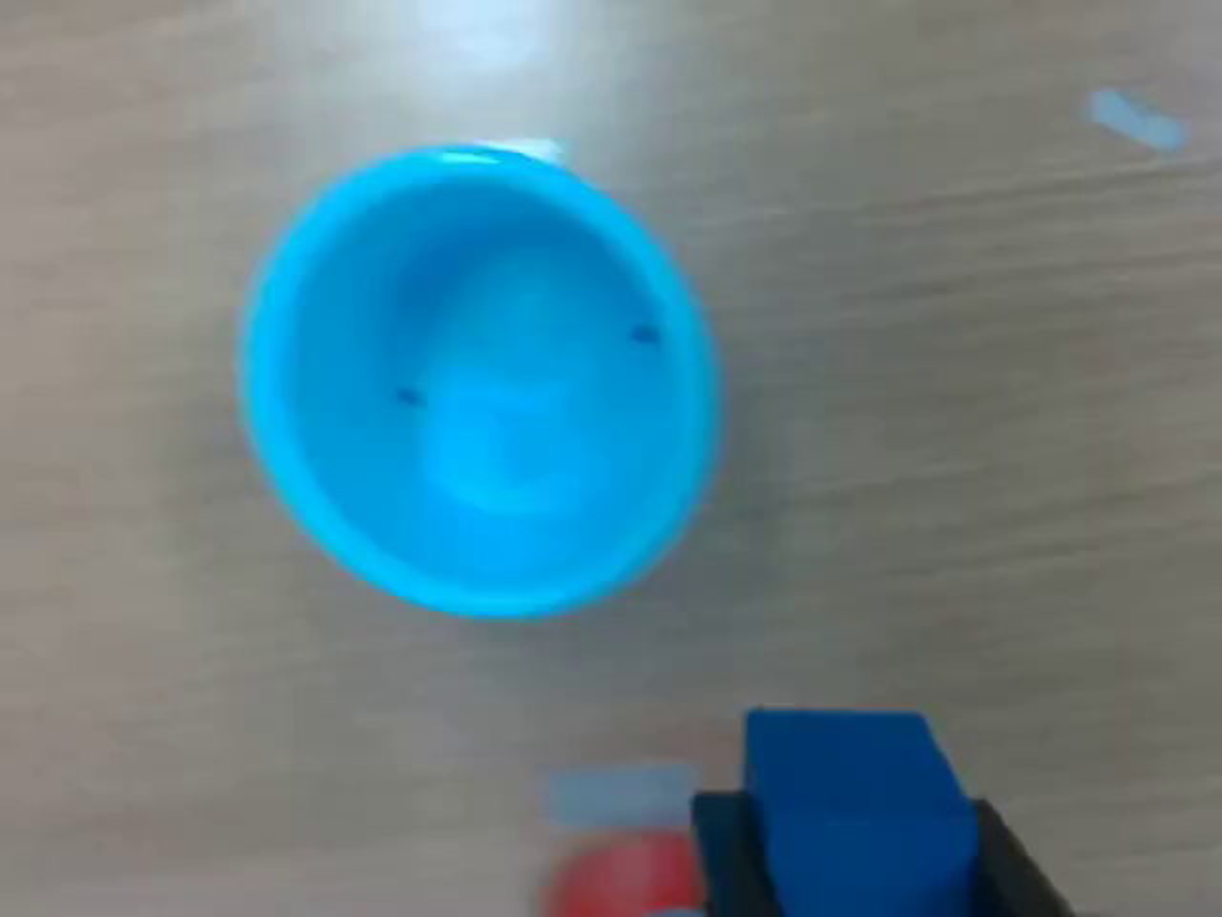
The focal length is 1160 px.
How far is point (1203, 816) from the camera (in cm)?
32.4
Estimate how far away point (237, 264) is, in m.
0.325
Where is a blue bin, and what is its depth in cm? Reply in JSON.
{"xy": [482, 381], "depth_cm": 31.8}
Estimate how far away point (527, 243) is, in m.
0.308
